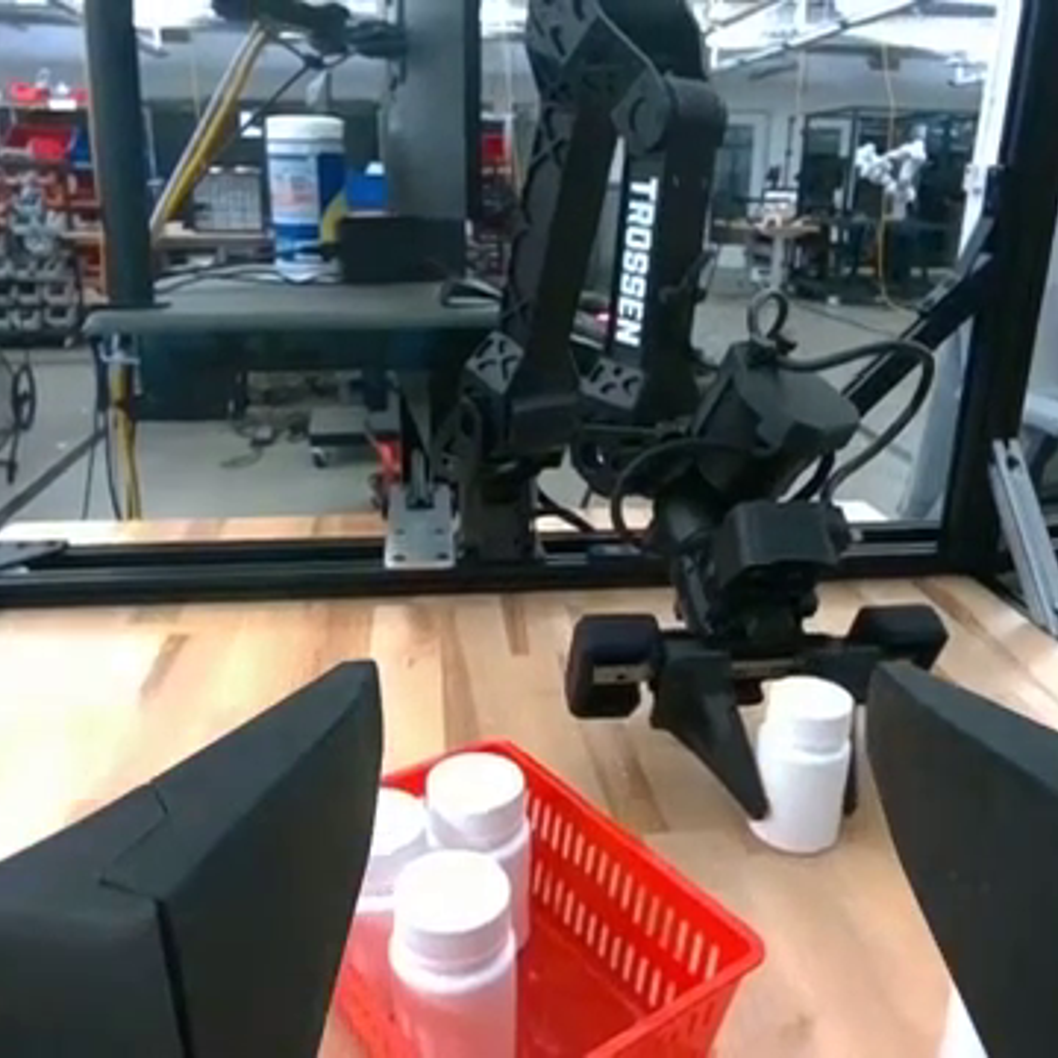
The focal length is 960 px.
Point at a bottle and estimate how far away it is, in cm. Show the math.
Position in the image: (454, 936)
Edges: (389, 953), (512, 953)
Apparent size = 512 - 389 = 123 px
Physical size ≈ 3.7 cm
Distance from the camera = focal length · physical size / apparent size = 960 · 3.7 / 123 = 28.9 cm
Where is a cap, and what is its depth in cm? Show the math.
Position in the image: (471, 789)
Edges: (427, 800), (524, 800)
Apparent size = 524 - 427 = 97 px
Physical size ≈ 3.4 cm
Distance from the camera = focal length · physical size / apparent size = 960 · 3.4 / 97 = 33.6 cm
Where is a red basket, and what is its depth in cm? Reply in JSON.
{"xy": [636, 959], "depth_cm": 33.5}
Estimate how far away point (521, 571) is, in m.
0.69
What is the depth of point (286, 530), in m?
0.78
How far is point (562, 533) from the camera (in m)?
0.73
